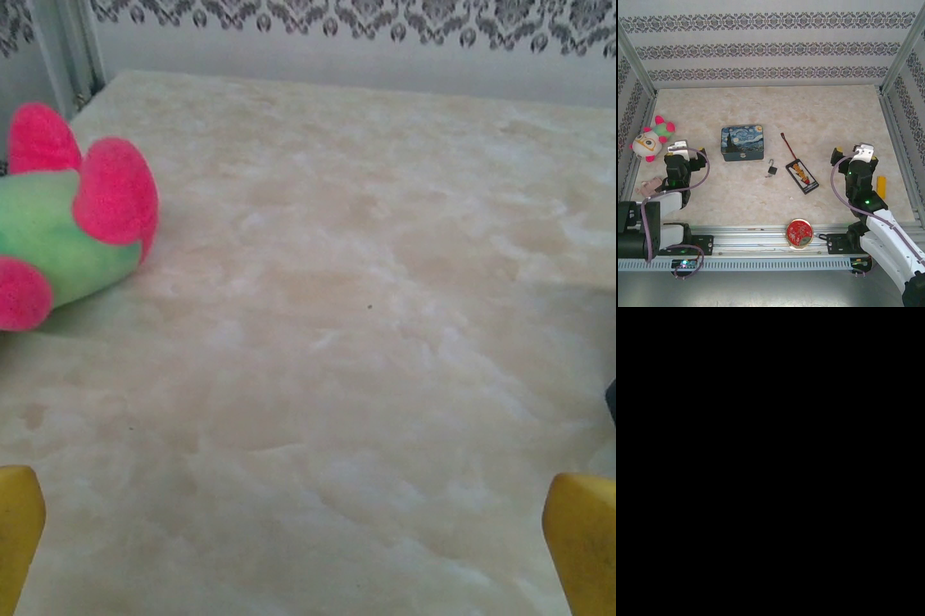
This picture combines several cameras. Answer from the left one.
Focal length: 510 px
- State whether the plush toy at 28,244 appears left or right of the gripper.
- left
- Looking at the wrist camera feed, what's the up/down separation between the plush toy at 28,244 and the gripper's pointing line?
- up: 0.4cm
